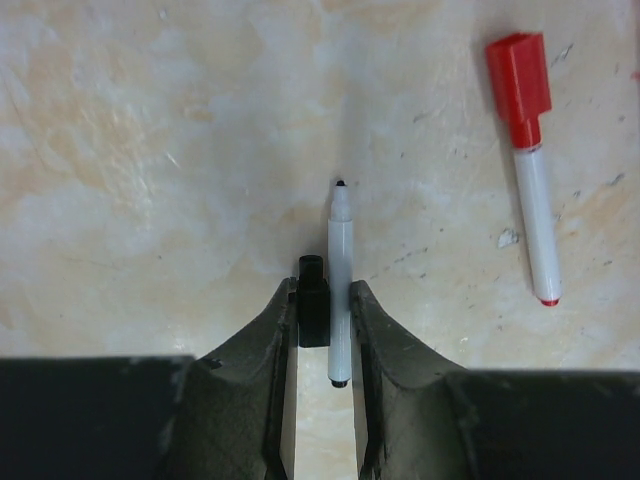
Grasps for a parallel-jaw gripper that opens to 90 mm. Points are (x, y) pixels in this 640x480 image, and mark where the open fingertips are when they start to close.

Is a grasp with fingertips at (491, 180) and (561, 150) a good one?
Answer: Yes

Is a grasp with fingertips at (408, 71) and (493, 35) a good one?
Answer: No

